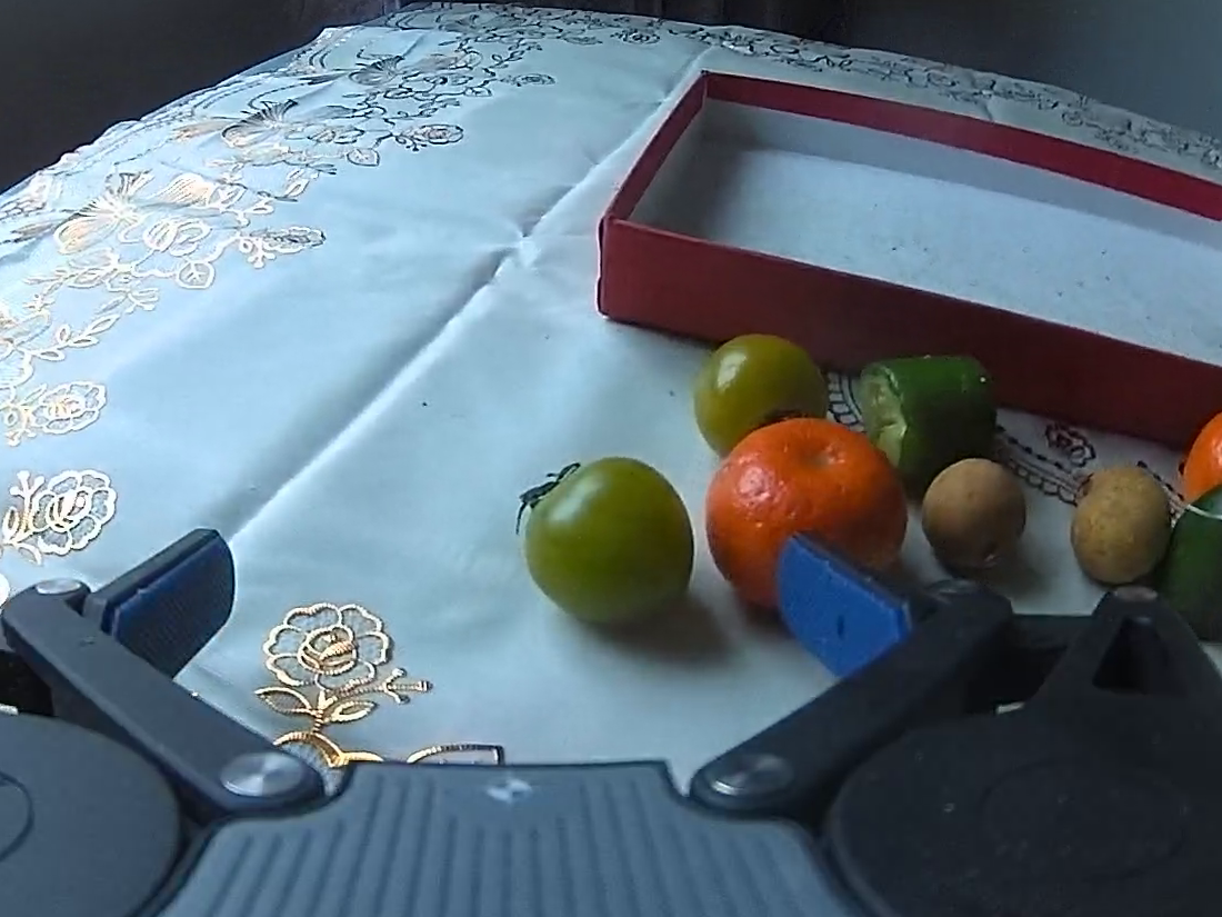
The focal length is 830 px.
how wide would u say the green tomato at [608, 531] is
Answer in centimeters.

Something like 3.4 centimeters.

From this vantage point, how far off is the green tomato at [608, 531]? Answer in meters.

It's roughly 0.157 meters from the lens.

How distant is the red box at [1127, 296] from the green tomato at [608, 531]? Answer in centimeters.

About 27.1 centimeters.

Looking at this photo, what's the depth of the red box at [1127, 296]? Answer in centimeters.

27.4 centimeters or so.

